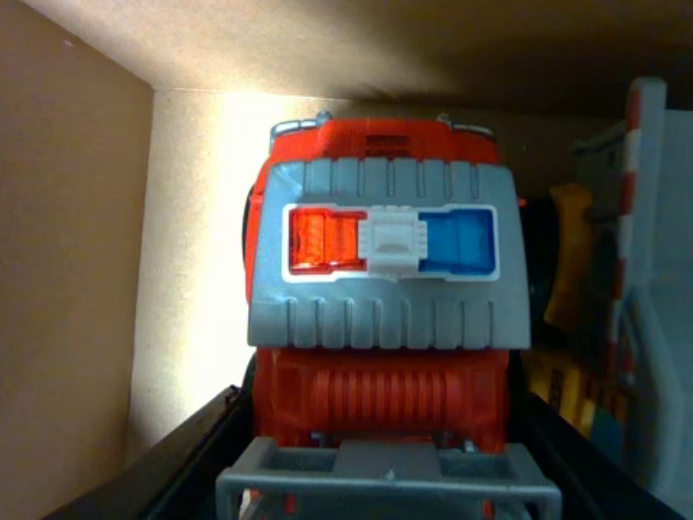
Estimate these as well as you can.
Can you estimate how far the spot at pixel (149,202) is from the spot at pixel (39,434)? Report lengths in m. ~0.072 meters.
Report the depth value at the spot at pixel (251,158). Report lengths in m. ~0.151 meters.
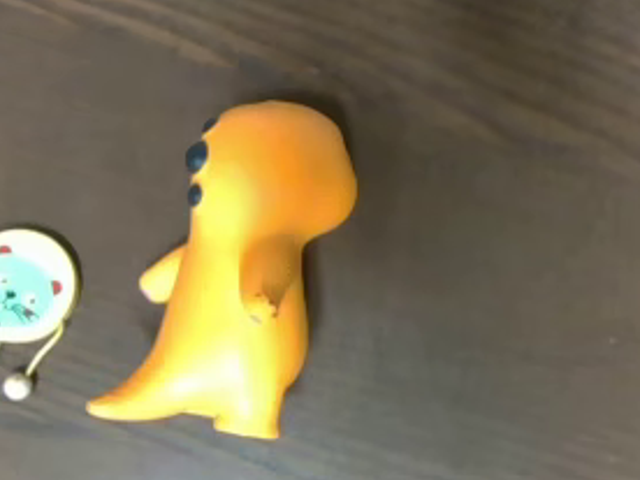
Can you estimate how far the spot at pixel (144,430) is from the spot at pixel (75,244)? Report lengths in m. ~0.090 meters.
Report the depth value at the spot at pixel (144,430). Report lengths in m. ~0.344 meters.
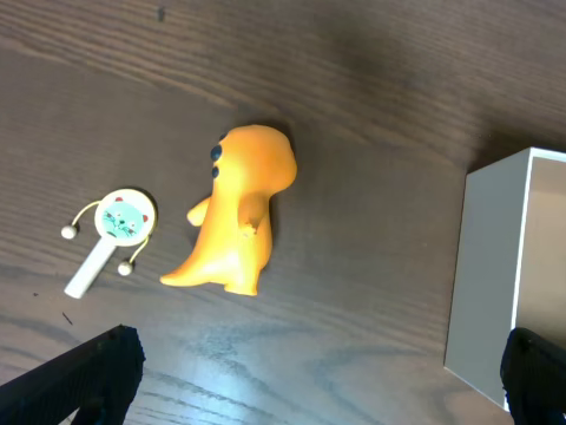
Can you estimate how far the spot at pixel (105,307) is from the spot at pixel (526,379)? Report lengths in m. ~0.344 meters.
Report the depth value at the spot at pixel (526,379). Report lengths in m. ~0.079 meters.
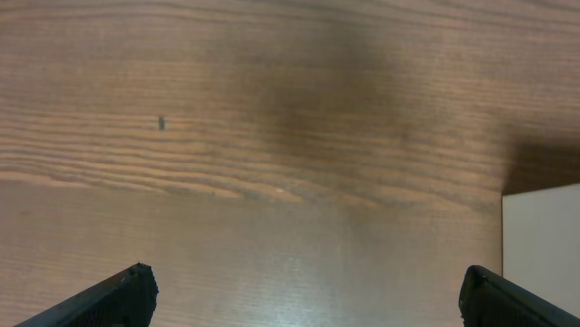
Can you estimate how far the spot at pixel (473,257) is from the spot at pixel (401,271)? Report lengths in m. ~0.068 meters.
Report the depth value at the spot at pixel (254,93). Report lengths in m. ~0.339 meters.
